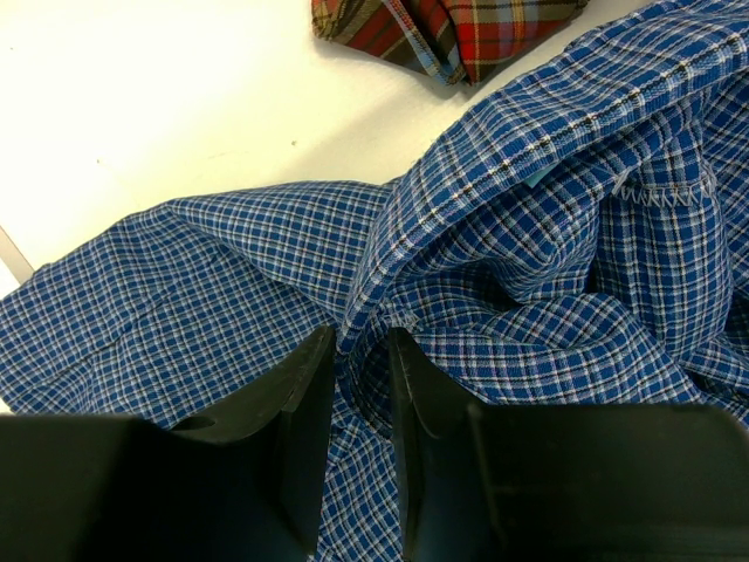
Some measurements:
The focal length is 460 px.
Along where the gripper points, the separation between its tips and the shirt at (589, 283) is 2.2 cm.
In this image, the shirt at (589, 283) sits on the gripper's right.
